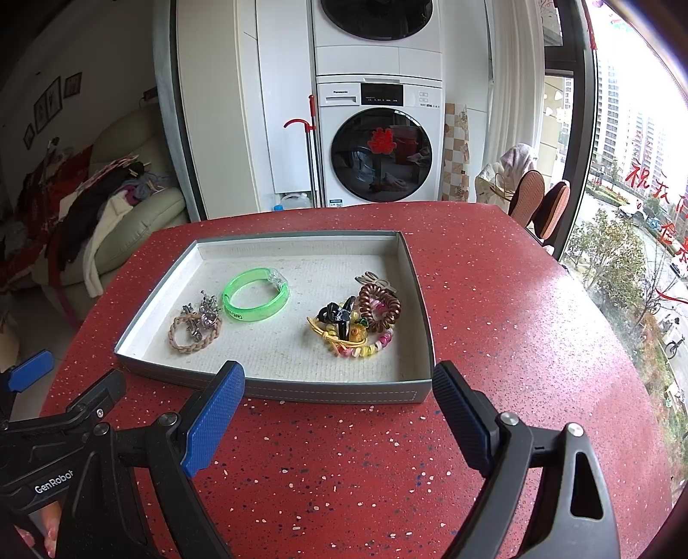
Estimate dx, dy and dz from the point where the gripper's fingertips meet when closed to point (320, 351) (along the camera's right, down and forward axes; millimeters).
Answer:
(-15, 14, 97)

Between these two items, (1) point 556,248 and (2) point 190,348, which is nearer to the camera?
(2) point 190,348

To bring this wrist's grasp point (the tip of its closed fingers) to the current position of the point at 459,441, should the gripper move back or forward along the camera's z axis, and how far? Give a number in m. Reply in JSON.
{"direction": "back", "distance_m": 0.054}

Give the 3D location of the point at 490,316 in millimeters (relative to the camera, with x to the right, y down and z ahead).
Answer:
(163, 24, 247)

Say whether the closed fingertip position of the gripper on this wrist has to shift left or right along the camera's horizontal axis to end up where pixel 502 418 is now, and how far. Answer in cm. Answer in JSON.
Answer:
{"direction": "right", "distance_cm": 5.2}

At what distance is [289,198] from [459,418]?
1410 millimetres

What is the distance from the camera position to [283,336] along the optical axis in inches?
9.44

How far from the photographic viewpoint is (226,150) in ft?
2.82

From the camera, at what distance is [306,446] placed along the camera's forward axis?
6.54 inches

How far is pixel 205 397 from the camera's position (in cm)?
8.1

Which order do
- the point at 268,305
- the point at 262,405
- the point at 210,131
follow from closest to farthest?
the point at 262,405, the point at 268,305, the point at 210,131

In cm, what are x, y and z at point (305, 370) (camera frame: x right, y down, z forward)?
(-2.6, 6.3, 21.3)

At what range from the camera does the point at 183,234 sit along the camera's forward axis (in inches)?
17.49

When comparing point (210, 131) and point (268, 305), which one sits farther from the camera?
point (210, 131)

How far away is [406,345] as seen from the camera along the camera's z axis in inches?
8.91

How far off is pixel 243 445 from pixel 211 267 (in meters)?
0.25

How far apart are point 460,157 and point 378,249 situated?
1.21 meters

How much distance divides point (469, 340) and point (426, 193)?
120.6cm

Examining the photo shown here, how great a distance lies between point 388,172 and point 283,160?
52.3 cm

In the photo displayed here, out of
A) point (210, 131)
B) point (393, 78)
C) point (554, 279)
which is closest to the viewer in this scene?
point (554, 279)

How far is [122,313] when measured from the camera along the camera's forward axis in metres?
0.28

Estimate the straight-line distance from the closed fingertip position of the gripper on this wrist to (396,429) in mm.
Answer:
86

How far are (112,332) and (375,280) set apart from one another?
34.9 cm

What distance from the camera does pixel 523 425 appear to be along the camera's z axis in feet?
0.20

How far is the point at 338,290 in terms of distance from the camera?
0.944 feet

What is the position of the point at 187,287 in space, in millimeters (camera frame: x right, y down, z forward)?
(-196, -8, 307)

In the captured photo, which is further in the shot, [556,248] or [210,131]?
[556,248]
